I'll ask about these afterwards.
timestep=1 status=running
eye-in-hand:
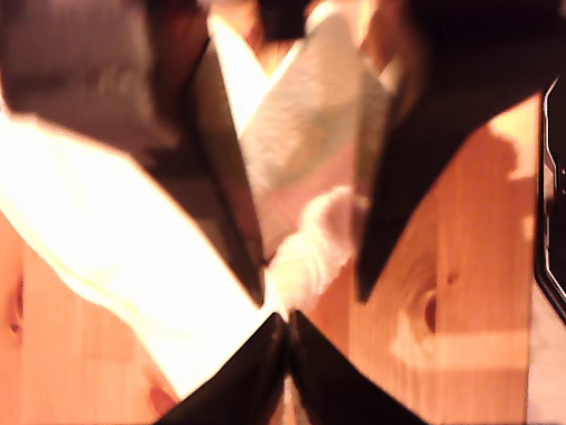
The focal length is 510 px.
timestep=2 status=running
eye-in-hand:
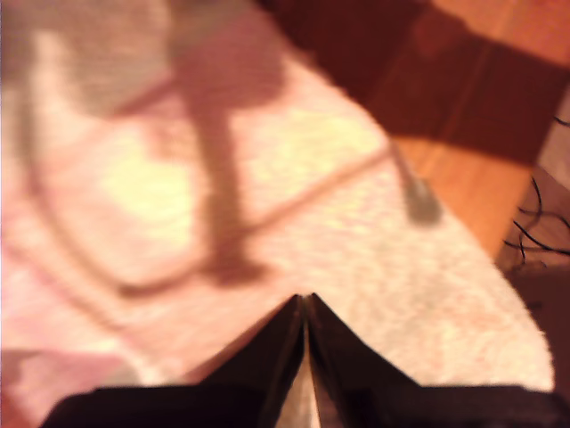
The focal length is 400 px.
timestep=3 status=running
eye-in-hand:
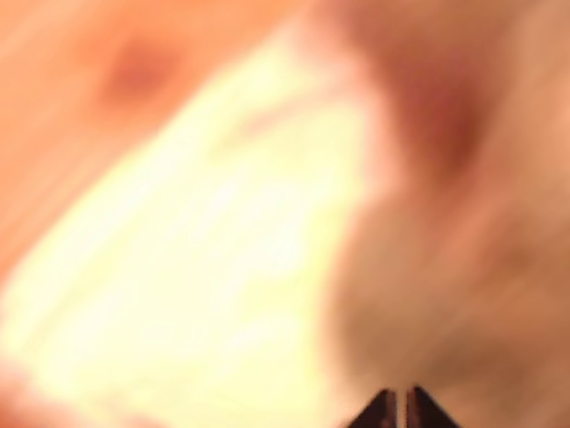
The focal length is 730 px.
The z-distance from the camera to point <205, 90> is 18.1 centimetres.
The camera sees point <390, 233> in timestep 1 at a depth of 12.2 centimetres.
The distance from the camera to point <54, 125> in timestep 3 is 17.9 centimetres.
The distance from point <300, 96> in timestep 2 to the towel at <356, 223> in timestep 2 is 5.6 centimetres.
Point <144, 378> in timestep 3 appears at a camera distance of 16.2 centimetres.
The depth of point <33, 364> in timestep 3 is 16.2 centimetres.
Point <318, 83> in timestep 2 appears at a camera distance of 16.5 centimetres.
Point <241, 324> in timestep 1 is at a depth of 30.0 centimetres.
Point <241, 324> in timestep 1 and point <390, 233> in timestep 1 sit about 19.4 centimetres from each other.
